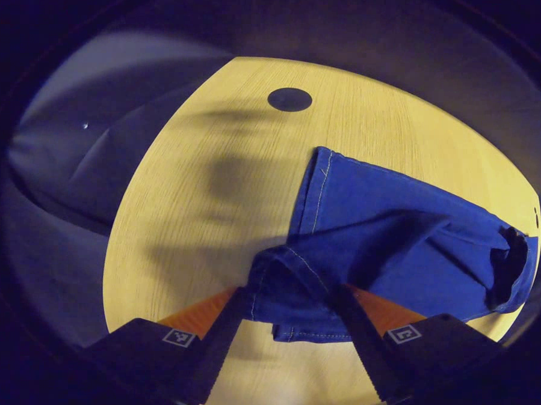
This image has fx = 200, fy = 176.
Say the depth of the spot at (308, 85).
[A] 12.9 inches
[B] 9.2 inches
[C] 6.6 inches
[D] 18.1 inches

B

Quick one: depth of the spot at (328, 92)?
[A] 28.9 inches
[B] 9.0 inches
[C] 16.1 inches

B

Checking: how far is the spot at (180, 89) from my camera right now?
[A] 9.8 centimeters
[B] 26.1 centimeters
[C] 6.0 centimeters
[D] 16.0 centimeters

B

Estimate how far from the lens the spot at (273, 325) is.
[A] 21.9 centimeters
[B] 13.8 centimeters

B

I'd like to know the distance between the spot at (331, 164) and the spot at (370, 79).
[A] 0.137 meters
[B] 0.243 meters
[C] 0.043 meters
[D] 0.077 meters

B

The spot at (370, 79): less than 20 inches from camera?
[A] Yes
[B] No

A

